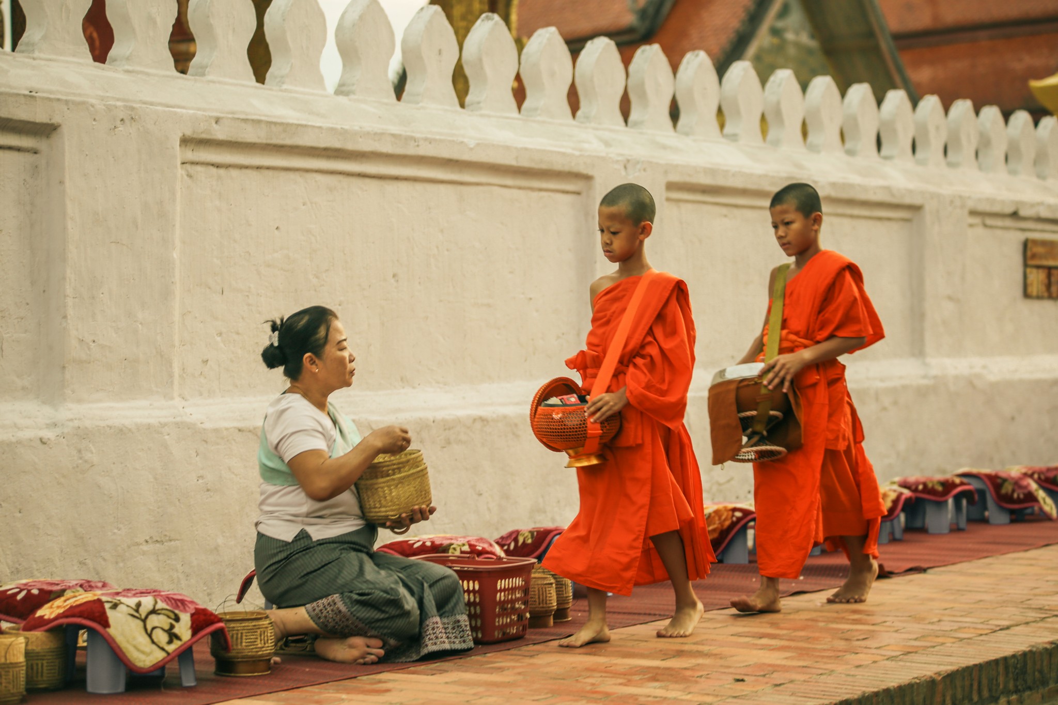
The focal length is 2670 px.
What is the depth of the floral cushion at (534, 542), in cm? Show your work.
Endpoints: (494, 540), (556, 538)
Physical size ≈ 28.6 cm
Apparent size = √((556 − 494)² + (540 − 538)²) = 62 px
Distance = focal length × physical size / apparent size = 2670 × 28.6 / 62 = 1231.6 cm
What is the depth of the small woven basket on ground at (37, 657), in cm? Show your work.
Endpoints: (0, 634), (64, 634)
Physical size ≈ 19.8 cm
Apparent size = 64 − 0 = 64 px
Distance = focal length × physical size / apparent size = 2670 × 19.8 / 64 = 826.0 cm
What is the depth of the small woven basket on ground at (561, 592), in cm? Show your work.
Endpoints: (547, 569), (556, 622)
Physical size ≈ 21.5 cm
Apparent size = √((556 − 547)² + (622 − 569)²) = 54 px
Distance = focal length × physical size / apparent size = 2670 × 21.5 / 54 = 1063.1 cm
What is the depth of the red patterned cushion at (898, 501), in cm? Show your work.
Endpoints: (890, 481), (890, 520)
Physical size ≈ 21.7 cm
Apparent size = 520 − 481 = 39 px
Distance = focal length × physical size / apparent size = 2670 × 21.7 / 39 = 1485.6 cm
